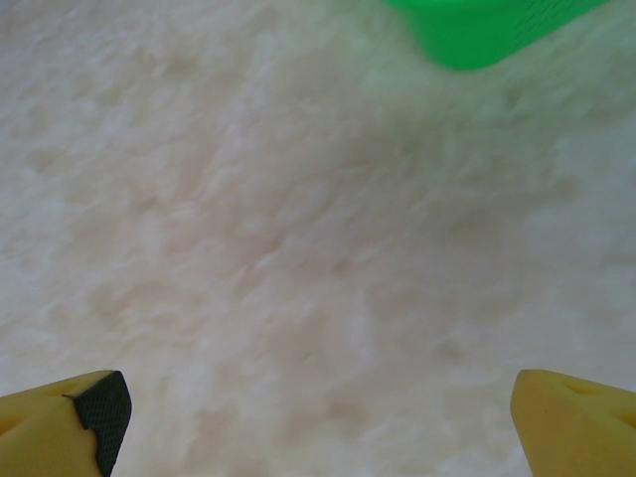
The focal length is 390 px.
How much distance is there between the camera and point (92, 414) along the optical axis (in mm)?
81

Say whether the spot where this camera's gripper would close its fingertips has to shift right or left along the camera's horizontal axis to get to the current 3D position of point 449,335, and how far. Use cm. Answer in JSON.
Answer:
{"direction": "right", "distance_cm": 7.2}

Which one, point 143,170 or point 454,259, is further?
point 143,170

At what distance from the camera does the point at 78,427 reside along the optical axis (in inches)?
3.02

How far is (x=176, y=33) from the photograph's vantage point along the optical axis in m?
0.357

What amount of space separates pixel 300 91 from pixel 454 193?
0.139 m

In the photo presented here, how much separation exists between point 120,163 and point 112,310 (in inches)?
4.99

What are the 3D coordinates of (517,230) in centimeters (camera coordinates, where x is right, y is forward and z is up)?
(11.2, 21.9, 0.7)

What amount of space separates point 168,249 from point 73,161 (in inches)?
5.94

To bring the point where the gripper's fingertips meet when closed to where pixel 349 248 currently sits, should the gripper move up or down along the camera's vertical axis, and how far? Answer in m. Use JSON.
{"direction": "up", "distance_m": 0.031}

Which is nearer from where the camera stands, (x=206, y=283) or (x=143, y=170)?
(x=206, y=283)

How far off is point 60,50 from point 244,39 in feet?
0.750

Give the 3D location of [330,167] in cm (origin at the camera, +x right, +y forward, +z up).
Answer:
(0.8, 26.7, 5.1)

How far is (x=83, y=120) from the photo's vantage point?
1.196 feet

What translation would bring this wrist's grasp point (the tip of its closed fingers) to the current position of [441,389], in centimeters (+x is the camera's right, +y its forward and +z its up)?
(6.6, 11.5, -4.3)

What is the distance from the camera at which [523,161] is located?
0.748 ft

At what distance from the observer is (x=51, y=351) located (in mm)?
300

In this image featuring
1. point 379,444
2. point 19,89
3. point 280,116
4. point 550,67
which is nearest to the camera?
point 379,444

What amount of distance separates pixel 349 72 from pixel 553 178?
0.509ft

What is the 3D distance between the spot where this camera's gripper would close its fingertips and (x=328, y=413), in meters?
0.144

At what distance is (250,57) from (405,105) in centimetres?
14.1

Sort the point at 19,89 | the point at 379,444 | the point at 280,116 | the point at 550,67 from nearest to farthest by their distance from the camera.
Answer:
the point at 379,444
the point at 550,67
the point at 280,116
the point at 19,89

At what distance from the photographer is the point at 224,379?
0.817ft

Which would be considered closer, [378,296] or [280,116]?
[378,296]

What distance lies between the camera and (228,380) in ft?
0.813

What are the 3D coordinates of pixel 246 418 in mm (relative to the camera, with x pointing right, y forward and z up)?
(-43, 237, -107)

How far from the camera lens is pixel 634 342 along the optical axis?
0.188 m
